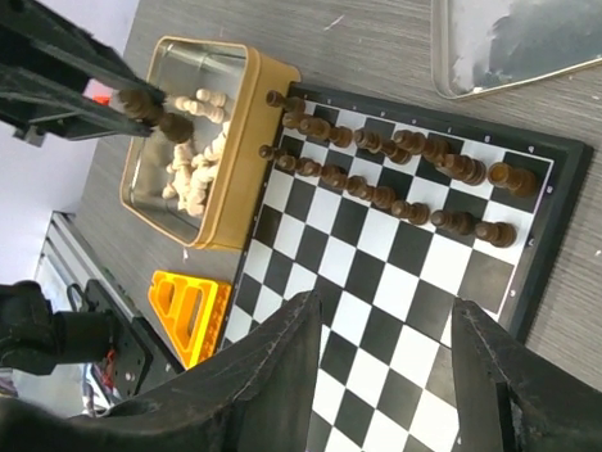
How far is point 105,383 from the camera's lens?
2.325 ft

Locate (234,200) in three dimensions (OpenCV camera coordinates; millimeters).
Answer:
(-57, -22, 512)

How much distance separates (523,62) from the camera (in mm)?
339

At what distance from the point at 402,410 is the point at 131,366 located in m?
0.403

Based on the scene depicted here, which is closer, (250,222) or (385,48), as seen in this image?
(385,48)

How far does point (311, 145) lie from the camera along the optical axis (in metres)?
0.467

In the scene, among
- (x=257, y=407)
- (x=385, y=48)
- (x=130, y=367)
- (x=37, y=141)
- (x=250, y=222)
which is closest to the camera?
(x=257, y=407)

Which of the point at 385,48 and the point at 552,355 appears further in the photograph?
the point at 385,48

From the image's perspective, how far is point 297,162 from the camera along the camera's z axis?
1.510 ft

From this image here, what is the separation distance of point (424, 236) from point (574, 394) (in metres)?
0.292

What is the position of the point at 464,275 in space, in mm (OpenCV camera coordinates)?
(102, 31, 336)

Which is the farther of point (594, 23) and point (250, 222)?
point (250, 222)

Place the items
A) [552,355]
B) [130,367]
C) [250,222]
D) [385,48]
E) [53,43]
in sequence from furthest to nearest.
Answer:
[130,367] > [250,222] > [385,48] > [53,43] > [552,355]

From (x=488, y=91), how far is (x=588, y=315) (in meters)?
0.158

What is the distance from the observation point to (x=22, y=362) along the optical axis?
632 mm

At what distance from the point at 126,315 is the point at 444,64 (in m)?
0.498

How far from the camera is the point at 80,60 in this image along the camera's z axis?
1.064ft

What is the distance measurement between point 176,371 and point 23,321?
169 millimetres

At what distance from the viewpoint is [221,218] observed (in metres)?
0.511

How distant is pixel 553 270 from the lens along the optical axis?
30.6cm

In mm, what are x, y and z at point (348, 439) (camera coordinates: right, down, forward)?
(34, 152, 390)

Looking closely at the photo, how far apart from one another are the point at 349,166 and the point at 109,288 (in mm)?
444

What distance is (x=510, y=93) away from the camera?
34.5cm
